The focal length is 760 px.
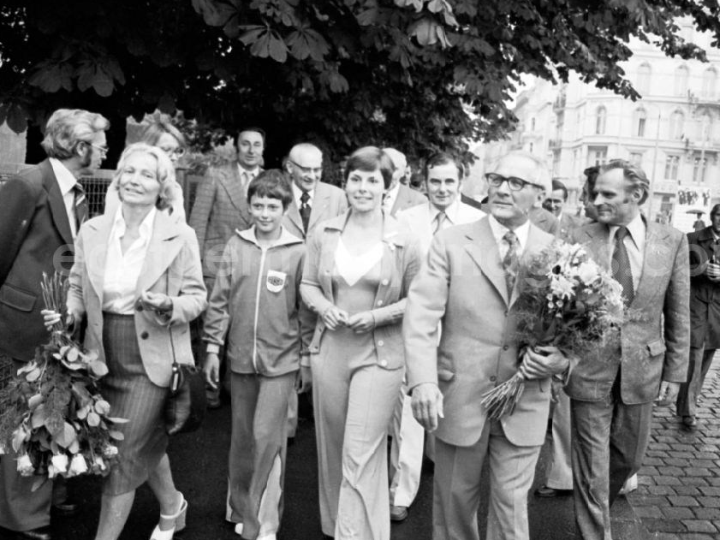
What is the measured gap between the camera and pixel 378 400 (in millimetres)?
3998

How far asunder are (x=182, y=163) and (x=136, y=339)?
32.0ft

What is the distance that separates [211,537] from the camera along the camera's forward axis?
4506mm

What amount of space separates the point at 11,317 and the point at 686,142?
7715cm

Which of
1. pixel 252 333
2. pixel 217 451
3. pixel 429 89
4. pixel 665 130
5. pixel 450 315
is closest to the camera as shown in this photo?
pixel 450 315

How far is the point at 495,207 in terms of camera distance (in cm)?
366

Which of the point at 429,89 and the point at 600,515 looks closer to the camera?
the point at 600,515

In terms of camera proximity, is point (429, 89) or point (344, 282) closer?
point (344, 282)

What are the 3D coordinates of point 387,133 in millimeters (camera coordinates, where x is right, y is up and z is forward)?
(464, 2301, 12823)

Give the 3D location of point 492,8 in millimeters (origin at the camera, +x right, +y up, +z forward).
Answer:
(1399, 2760, 7980)

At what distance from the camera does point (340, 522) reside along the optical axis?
155 inches

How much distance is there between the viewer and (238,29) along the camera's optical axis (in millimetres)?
6210

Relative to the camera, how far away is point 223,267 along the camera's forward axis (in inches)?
179

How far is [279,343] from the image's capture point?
4.42 meters

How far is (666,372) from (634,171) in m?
1.19

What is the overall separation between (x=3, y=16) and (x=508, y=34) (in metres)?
5.13

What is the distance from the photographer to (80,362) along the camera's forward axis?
367cm

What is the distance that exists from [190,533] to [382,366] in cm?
162

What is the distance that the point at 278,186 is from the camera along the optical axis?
4549mm

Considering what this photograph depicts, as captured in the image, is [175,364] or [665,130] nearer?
[175,364]

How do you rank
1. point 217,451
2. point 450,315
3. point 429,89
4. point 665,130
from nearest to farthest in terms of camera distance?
point 450,315 → point 217,451 → point 429,89 → point 665,130

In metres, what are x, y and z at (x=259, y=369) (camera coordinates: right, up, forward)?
(-0.58, -0.57, 4.38)

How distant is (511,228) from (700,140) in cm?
7908
